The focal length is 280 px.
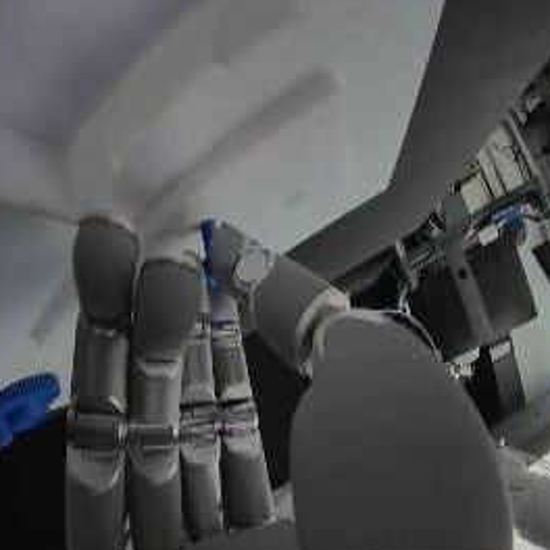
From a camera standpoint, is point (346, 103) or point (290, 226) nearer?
point (346, 103)

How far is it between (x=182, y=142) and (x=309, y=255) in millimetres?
256

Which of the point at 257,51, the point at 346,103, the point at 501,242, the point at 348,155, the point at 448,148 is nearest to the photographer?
the point at 257,51

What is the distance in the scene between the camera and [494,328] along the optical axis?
3.061ft

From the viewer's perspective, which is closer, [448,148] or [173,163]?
[173,163]

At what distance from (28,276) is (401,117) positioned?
193 millimetres

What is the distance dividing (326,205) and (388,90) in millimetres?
93

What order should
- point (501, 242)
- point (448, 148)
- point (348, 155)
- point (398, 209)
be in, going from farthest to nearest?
point (501, 242), point (398, 209), point (448, 148), point (348, 155)

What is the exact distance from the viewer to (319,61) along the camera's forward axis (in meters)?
0.091

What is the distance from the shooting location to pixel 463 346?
3.365 ft

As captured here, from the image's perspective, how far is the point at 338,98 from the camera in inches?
4.40

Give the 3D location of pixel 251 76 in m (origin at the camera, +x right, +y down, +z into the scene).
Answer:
(-0.007, -0.051, 0.083)

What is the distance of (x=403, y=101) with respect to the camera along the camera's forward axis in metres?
0.135

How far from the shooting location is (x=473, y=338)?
3.289 feet

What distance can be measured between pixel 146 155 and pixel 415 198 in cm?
34.2

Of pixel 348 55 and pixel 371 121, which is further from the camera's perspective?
pixel 371 121

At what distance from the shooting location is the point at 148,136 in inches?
3.15

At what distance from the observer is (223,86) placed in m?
0.081

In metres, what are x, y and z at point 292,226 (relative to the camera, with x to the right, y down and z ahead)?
(0.013, -0.029, 0.210)

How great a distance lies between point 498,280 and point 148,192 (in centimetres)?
127.5

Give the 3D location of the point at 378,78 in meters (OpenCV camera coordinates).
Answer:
(0.044, -0.071, 0.112)

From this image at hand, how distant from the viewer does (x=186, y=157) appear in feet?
0.317
